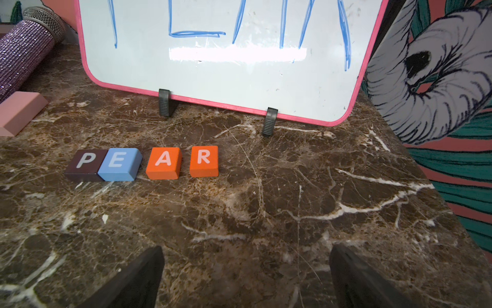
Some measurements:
end effector aim correction toward the pink-edged whiteboard seen at x=246, y=56: Right 0.2 cm / up 9.7 cm
claw tip to the dark block seen at x=84, y=161 distance: 18.4 cm
the pink-edged whiteboard seen at x=246, y=56 ahead of fingertips along the tool axis: 16.4 cm
wrist-cam vertical offset from the gripper's centerline to the cube seen at x=204, y=164: Up 0.1 cm
